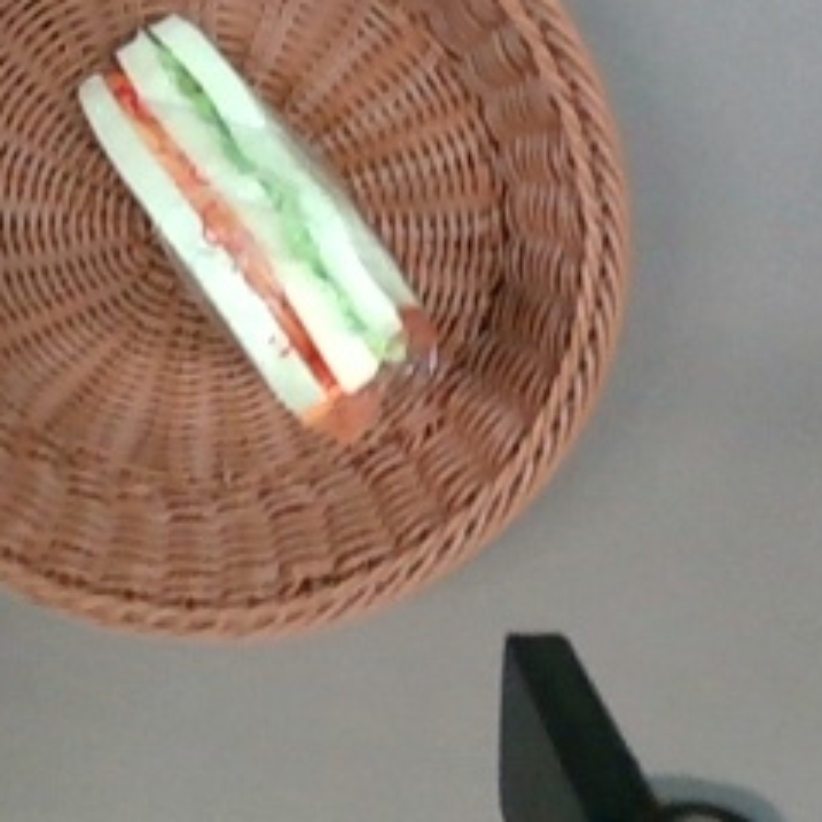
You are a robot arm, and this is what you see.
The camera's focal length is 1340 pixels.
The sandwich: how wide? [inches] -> 2.1 inches.
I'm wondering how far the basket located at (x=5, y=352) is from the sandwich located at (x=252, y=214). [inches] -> 6.0 inches.
